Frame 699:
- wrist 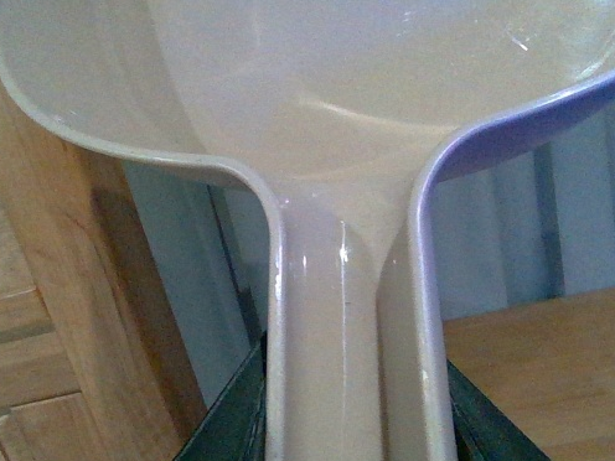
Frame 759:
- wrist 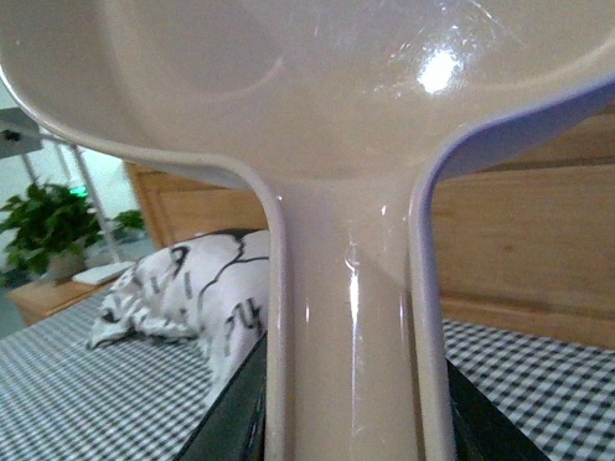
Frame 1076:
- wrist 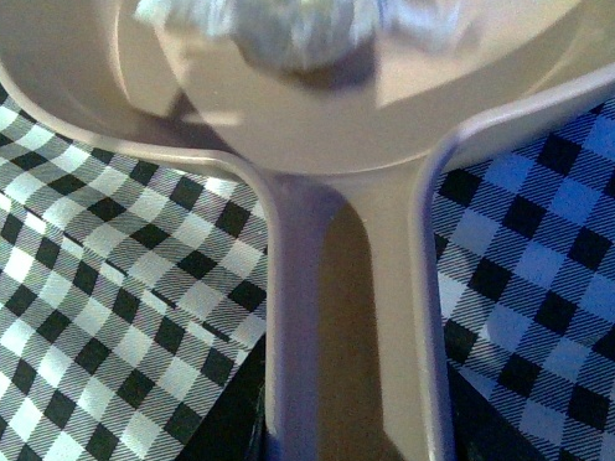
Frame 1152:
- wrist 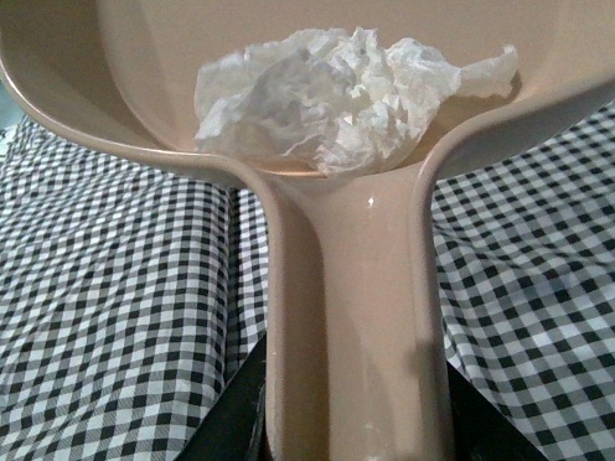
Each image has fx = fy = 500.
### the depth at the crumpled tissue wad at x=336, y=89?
about 140 mm

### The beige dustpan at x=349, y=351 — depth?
about 86 mm

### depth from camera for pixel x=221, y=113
about 150 mm

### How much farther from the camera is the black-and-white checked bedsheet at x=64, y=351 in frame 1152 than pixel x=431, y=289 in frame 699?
363 mm

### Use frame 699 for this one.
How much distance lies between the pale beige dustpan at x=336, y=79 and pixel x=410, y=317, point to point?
about 121 mm

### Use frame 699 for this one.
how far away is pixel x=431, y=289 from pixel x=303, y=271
about 24 mm

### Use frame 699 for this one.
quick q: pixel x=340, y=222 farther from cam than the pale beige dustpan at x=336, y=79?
no

